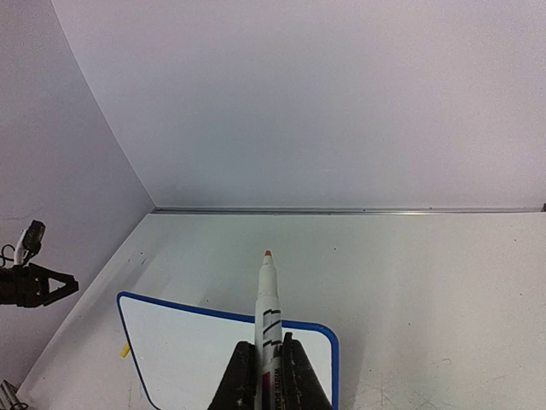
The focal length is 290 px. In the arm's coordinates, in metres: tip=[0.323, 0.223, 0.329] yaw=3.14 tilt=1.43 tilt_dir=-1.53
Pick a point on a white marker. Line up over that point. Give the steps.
White marker: at (268, 328)
Spot straight below the gripper: below the image
Gap right in the image: about 0.000 m
Gap up in the image: about 0.006 m
Image right, in the arm's axes = (cos(yaw), sin(yaw)) = (cos(3.14), sin(3.14)) = (-1.000, 0.002)
Image up, in the arm's axes = (-sin(yaw), cos(yaw)) = (-0.002, -1.000)
Move = gap right * image right + gap up * image up = 0.000 * (-1.000, 0.002) + 0.006 * (-0.002, -1.000) = (0.000, -0.006) m
Goal = tip + move = (0.323, 0.223) + (0.000, -0.006) = (0.323, 0.217) m
Length of the move = sqrt(0.000^2 + (-0.006)^2) = 0.006 m
Already lined up (within 0.02 m)? 0.006 < 0.02, so yes
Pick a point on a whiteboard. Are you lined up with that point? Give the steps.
Whiteboard: at (182, 345)
Spot straight below the gripper: below the image
Gap right in the image: about -0.161 m
Gap up in the image: about 0.111 m
Image right, in the arm's axes = (cos(yaw), sin(yaw)) = (cos(3.14), sin(3.14)) = (-1.000, 0.002)
Image up, in the arm's axes = (-sin(yaw), cos(yaw)) = (-0.002, -1.000)
Move = gap right * image right + gap up * image up = -0.161 * (-1.000, 0.002) + 0.111 * (-0.002, -1.000) = (0.161, -0.111) m
Goal = tip + move = (0.323, 0.223) + (0.161, -0.111) = (0.484, 0.112) m
Length of the move = sqrt(0.161^2 + (-0.111)^2) = 0.196 m
Lined up (within 0.02 m)? 0.196 >= 0.02, so no
